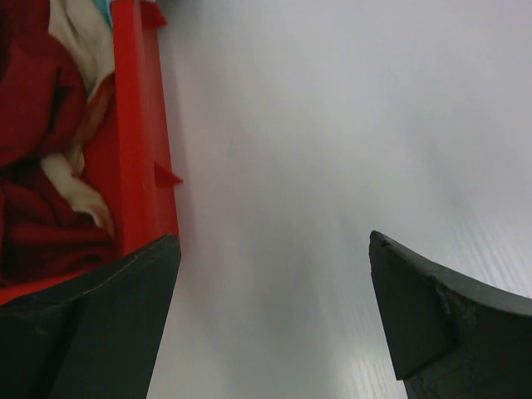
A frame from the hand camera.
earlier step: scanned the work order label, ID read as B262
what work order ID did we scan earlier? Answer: B262
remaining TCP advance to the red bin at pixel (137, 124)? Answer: ~6.0 centimeters
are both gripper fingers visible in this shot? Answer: yes, both are
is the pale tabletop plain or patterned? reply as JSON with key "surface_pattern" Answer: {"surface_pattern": "plain"}
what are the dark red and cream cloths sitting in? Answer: They're inside the red plastic bin on the left.
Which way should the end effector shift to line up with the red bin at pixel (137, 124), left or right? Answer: Left
